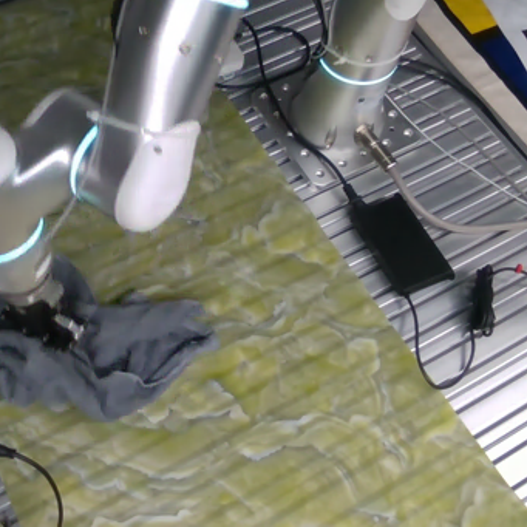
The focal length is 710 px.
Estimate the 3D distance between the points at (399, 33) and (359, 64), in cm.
7.2
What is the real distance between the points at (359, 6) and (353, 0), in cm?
1.3
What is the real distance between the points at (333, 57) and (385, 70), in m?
0.080
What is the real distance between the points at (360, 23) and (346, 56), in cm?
6.4
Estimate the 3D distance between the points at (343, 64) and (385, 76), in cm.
7.3
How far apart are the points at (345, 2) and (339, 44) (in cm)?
6.4
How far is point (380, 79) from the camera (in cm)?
108.1
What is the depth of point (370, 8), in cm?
96.1
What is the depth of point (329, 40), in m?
1.055
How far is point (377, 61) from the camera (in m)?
1.038
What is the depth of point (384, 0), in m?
0.937
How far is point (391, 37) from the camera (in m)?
1.000
